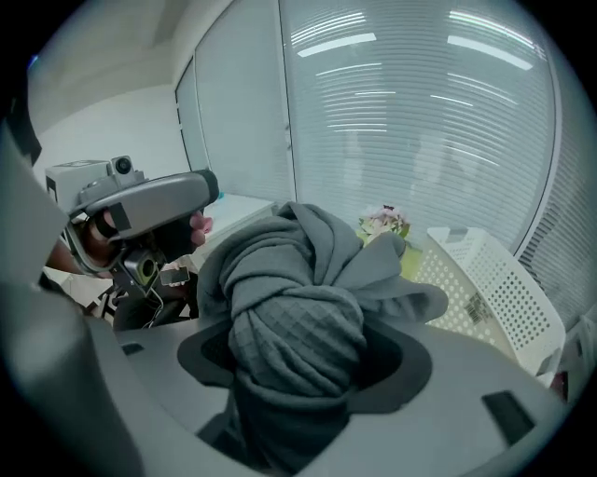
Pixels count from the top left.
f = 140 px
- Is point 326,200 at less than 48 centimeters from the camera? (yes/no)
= no
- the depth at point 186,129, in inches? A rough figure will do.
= 50
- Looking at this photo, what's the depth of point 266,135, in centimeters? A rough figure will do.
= 67
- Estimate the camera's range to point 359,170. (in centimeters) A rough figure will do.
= 53
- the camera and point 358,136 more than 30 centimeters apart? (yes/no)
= yes
